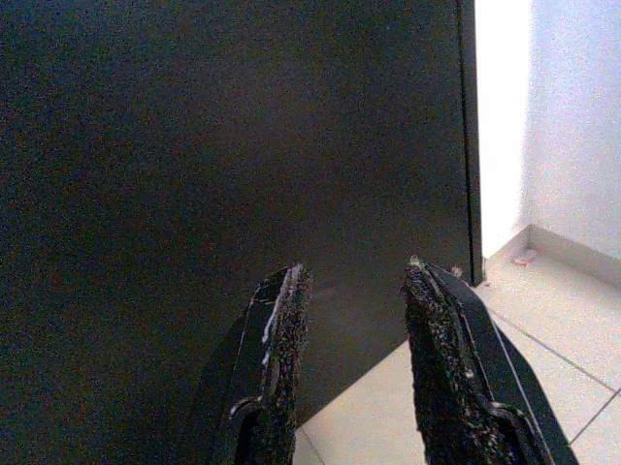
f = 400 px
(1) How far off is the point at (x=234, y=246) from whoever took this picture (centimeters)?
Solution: About 59.7 cm.
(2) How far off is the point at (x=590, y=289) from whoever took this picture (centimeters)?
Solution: About 97.2 cm.
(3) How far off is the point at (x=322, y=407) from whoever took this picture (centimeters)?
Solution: About 92.8 cm.
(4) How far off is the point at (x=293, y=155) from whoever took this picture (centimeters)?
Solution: About 58.7 cm.
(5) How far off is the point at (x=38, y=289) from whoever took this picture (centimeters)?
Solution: About 47.6 cm.
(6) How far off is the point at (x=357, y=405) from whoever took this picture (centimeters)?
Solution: About 92.5 cm.
